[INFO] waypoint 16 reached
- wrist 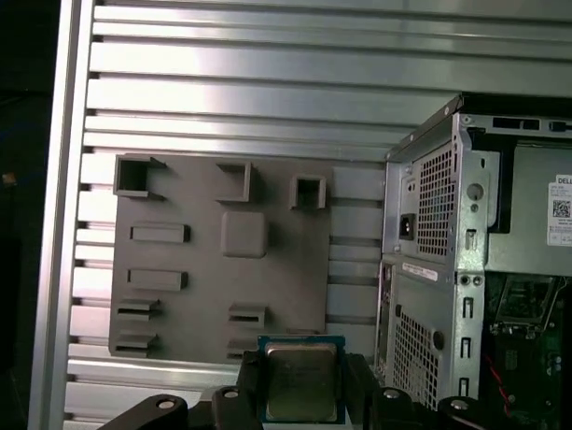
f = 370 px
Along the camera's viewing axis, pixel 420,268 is 254 mm out.
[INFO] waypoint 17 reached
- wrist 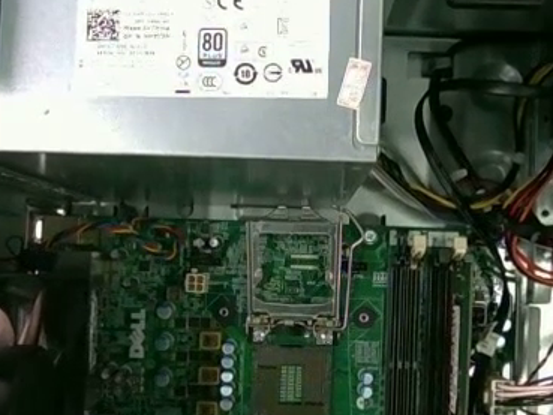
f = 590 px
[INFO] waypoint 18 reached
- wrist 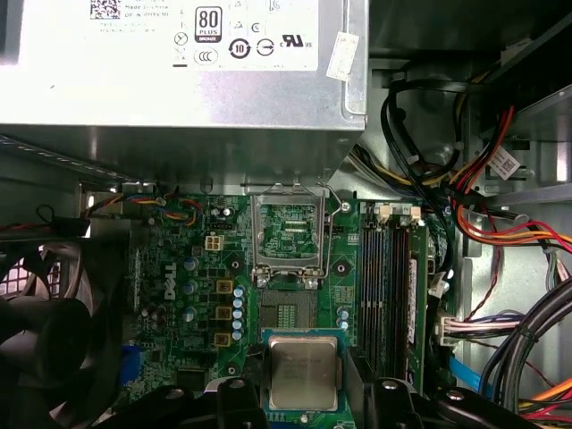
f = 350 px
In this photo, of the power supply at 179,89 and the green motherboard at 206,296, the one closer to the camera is the power supply.
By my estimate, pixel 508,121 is 205 mm from the camera.
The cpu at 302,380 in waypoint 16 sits 150 mm from the camera.
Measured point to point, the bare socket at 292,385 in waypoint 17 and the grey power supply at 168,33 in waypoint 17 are 198 mm apart.
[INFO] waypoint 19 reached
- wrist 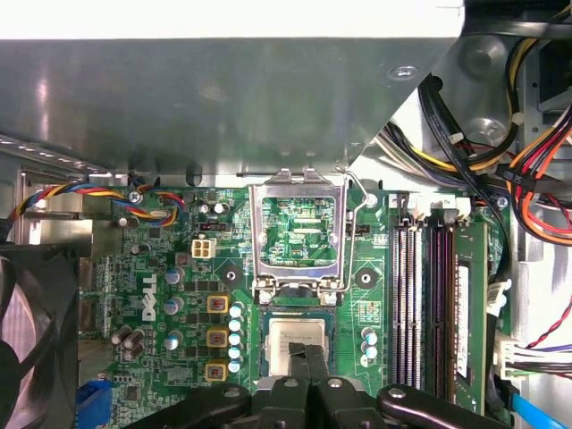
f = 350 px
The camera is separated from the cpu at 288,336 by 191 mm.
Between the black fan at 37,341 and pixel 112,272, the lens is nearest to the black fan at 37,341.
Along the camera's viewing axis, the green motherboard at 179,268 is 200 mm out.
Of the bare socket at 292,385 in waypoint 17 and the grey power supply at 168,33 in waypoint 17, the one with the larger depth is the bare socket.
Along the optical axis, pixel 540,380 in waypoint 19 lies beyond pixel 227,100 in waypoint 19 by 116 mm.
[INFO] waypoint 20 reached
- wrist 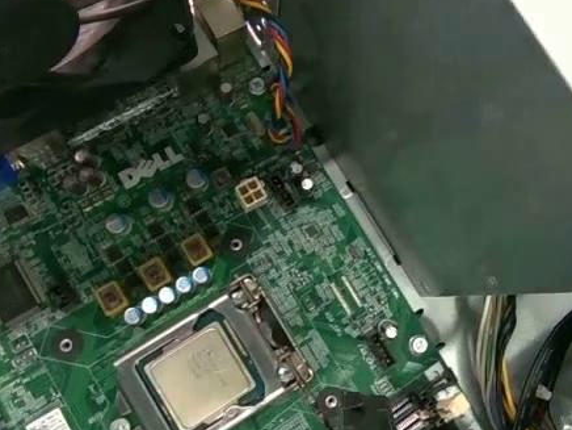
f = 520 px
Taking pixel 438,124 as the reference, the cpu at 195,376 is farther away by 68 mm.
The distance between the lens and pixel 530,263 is 131 mm.
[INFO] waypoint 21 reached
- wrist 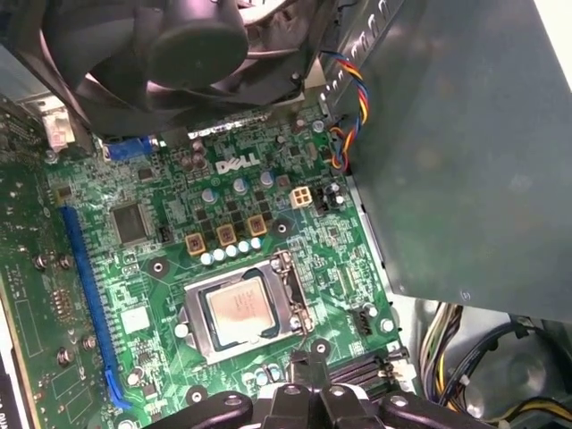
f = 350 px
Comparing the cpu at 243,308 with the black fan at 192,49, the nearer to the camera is the black fan.
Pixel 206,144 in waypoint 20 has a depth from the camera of 227 mm.
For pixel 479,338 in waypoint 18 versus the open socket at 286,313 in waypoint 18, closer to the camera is pixel 479,338 in waypoint 18.
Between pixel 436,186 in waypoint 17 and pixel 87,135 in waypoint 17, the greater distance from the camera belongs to pixel 436,186 in waypoint 17.
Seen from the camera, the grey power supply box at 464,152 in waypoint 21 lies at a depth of 131 mm.
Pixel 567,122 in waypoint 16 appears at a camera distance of 212 mm.
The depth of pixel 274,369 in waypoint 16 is 151 mm.
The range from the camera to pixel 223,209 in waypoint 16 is 374 mm.
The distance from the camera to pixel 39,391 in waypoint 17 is 222 mm.
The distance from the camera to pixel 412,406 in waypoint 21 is 98 mm.
